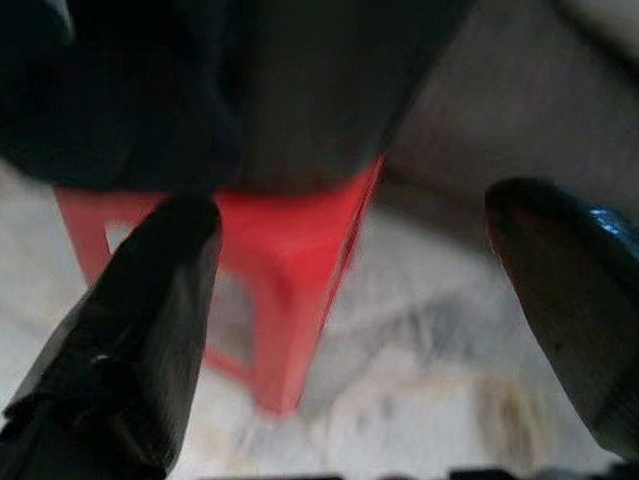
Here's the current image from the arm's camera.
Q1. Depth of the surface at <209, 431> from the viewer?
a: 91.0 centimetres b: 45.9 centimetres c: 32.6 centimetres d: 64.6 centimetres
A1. d

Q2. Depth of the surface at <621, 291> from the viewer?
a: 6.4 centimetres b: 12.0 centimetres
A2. a

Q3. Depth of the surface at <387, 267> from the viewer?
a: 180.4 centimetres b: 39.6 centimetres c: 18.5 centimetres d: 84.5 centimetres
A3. d

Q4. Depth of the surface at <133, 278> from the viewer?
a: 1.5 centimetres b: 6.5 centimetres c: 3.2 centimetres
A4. b

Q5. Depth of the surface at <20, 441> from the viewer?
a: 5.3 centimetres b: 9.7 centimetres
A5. a

